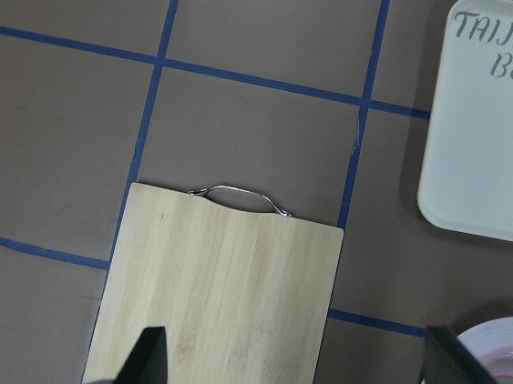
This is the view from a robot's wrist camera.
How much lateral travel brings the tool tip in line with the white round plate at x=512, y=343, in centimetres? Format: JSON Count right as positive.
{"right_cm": 24.6}

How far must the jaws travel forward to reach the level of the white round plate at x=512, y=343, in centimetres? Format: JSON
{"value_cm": 26.0}

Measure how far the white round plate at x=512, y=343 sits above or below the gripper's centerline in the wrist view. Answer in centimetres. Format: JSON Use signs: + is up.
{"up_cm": -13.2}

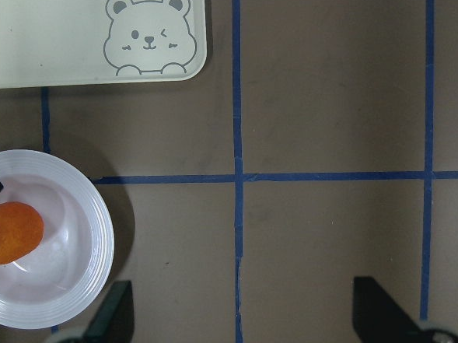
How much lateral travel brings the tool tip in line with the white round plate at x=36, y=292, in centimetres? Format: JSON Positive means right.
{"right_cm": -24.1}

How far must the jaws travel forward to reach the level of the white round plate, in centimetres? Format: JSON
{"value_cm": 28.9}

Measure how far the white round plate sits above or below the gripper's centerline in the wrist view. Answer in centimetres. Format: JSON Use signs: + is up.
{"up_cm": -15.0}

